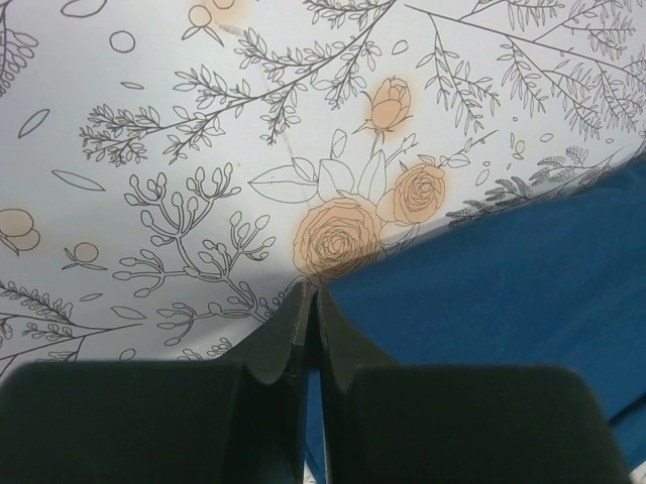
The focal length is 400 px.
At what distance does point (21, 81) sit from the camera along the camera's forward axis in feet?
0.339

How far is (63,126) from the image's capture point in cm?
11.0

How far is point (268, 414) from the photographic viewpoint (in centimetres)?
4.8

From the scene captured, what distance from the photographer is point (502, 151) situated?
17.6 cm

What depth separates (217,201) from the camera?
5.30 inches

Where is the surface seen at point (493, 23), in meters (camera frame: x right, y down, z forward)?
(0.069, -0.086, 0.151)

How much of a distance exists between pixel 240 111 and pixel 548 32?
13.5 centimetres

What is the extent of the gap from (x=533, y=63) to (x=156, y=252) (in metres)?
0.169

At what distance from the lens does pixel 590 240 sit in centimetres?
21.8

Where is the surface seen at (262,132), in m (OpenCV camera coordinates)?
(-0.017, -0.038, 0.133)

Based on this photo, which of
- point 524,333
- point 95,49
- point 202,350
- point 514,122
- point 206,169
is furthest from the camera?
point 524,333

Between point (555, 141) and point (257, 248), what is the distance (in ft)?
0.494

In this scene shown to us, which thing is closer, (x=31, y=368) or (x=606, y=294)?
(x=31, y=368)

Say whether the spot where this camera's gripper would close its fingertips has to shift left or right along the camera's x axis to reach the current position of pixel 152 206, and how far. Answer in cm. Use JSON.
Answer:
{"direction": "left", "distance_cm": 5.1}

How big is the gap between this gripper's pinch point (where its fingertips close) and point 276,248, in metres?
0.022

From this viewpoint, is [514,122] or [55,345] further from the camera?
[514,122]

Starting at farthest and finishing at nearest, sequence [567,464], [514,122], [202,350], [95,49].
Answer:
[514,122], [202,350], [95,49], [567,464]

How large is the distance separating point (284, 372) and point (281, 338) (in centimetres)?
2.3

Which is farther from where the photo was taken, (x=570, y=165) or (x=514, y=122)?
(x=570, y=165)

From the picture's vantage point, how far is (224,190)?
0.134 meters

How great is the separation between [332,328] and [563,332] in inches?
8.41

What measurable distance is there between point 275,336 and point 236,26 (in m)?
0.092

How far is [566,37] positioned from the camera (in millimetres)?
168

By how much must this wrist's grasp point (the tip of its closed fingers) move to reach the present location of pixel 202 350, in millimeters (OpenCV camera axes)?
(-42, 23, 3)

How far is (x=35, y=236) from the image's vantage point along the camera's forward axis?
0.384ft

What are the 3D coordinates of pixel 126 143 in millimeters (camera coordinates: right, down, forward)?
(-57, -31, 118)

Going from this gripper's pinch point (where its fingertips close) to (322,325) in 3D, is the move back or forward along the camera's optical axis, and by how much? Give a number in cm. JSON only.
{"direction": "back", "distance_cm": 4.9}
